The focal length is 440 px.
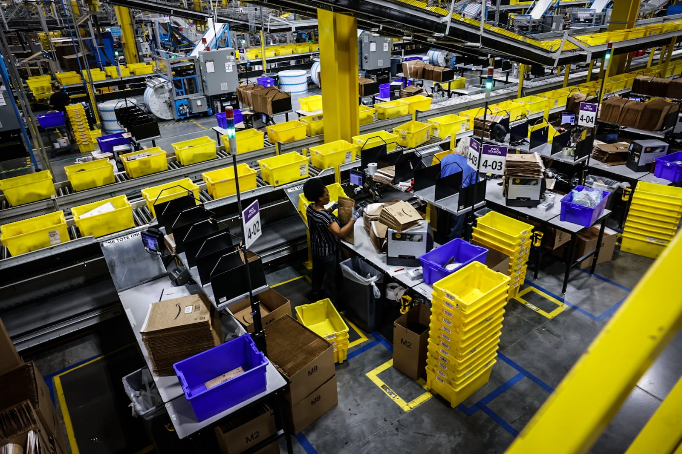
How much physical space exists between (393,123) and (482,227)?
14.3ft

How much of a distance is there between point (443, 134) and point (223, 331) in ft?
19.5

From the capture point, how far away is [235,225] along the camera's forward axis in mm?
7117

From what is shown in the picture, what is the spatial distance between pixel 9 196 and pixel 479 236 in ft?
21.3

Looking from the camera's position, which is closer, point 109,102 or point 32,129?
point 32,129

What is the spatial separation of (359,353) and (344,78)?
4.77 m

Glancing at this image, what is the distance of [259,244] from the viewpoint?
6824mm

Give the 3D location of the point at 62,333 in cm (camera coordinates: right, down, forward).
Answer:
(-339, 130, 539)

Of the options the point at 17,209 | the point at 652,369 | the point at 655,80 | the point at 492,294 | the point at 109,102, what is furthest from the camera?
the point at 109,102

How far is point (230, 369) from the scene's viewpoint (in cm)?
380

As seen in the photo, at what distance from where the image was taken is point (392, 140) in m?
8.12

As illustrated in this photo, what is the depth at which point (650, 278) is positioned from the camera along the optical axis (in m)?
0.84

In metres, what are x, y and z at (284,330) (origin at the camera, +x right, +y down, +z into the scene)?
(-0.58, 1.06, 4.50)

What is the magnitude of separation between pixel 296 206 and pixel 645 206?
17.1 ft

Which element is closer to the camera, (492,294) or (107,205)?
(492,294)

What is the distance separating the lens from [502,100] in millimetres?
11172

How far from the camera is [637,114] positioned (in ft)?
28.1

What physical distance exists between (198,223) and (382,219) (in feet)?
7.00

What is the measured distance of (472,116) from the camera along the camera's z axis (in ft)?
29.0

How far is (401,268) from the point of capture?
5.02 meters

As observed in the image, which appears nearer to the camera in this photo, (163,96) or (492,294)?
(492,294)

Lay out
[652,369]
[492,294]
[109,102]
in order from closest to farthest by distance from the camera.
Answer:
[492,294]
[652,369]
[109,102]

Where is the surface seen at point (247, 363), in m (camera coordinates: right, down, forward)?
(-0.81, 1.18, 3.82)
